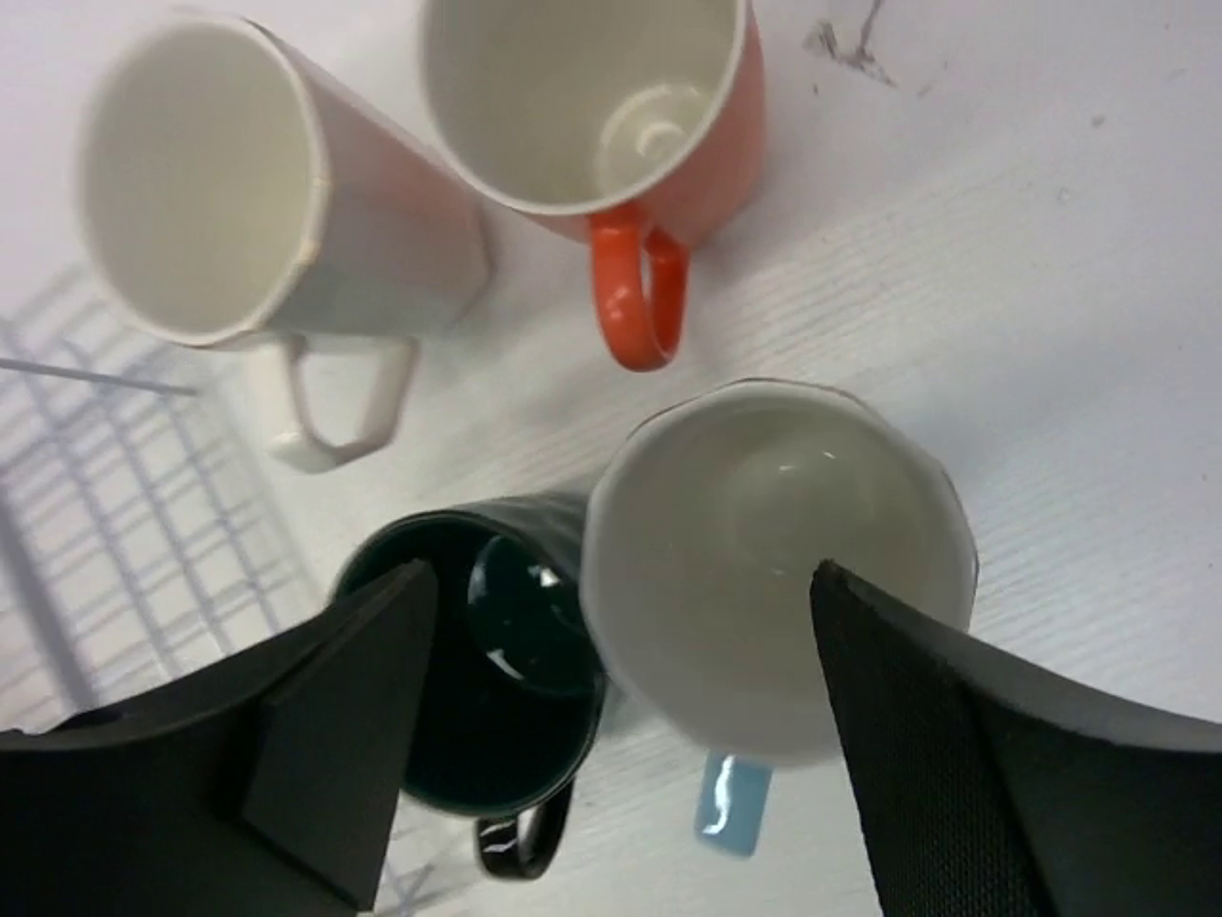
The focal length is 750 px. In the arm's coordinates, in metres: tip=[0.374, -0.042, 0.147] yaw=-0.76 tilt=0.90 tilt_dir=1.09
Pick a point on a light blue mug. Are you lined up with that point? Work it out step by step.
Light blue mug: pixel (676, 644)
Spot straight below the gripper: (657, 545)
Gap right in the picture ≈ 0.004 m
Gap up in the picture ≈ -0.023 m
Picture right, in the arm's axes = (cos(yaw), sin(yaw)) = (cos(-0.76), sin(-0.76)) = (0.725, -0.689)
Picture up, in the arm's axes = (-sin(yaw), cos(yaw)) = (0.689, 0.725)
Move = gap right * picture right + gap up * picture up = 0.004 * (0.725, -0.689) + (-0.023) * (0.689, 0.725) = (-0.013, -0.019) m
Goal = tip + move = (0.374, -0.042) + (-0.013, -0.019) = (0.361, -0.061) m
Length of the move = sqrt((-0.013)^2 + (-0.019)^2) = 0.023 m
Lined up (within 0.02 m)? 0.023 >= 0.02, so no
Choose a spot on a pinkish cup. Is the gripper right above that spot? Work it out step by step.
Pinkish cup: pixel (604, 119)
Spot straight below the gripper: (657, 545)
Gap right in the picture ≈ -0.048 m
Gap up in the picture ≈ 0.143 m
Picture right, in the arm's axes = (cos(yaw), sin(yaw)) = (cos(-0.76), sin(-0.76)) = (0.725, -0.689)
Picture up, in the arm's axes = (-sin(yaw), cos(yaw)) = (0.689, 0.725)
Move = gap right * picture right + gap up * picture up = -0.048 * (0.725, -0.689) + 0.143 * (0.689, 0.725) = (0.064, 0.137) m
Goal = tip + move = (0.374, -0.042) + (0.064, 0.137) = (0.438, 0.095) m
Length of the move = sqrt(0.064^2 + 0.137^2) = 0.151 m
Lined up (within 0.02 m)? 0.151 >= 0.02, so no
